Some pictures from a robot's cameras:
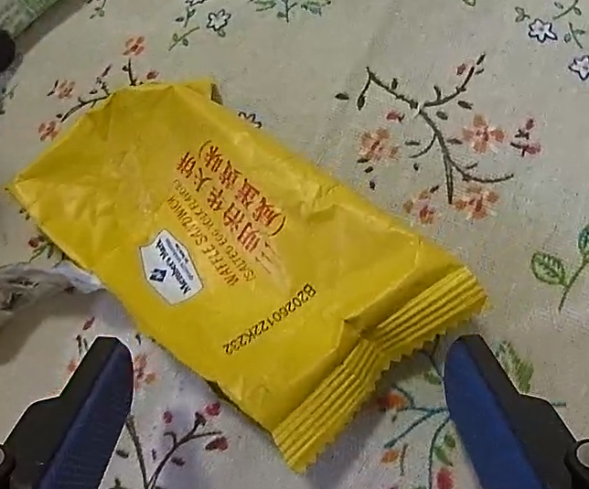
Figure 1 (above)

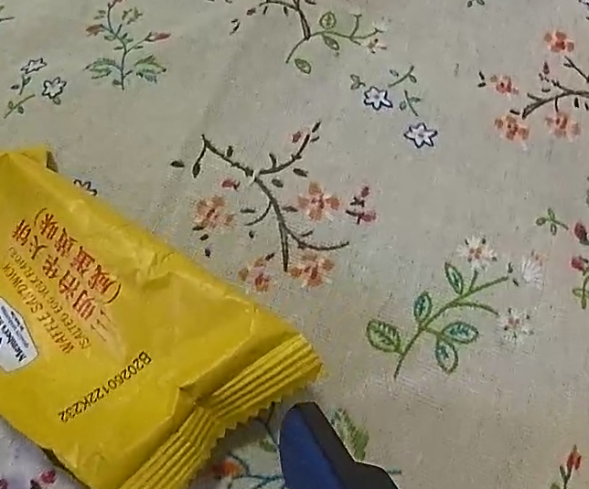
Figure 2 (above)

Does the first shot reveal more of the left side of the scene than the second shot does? Yes
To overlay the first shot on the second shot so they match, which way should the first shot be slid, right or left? Left
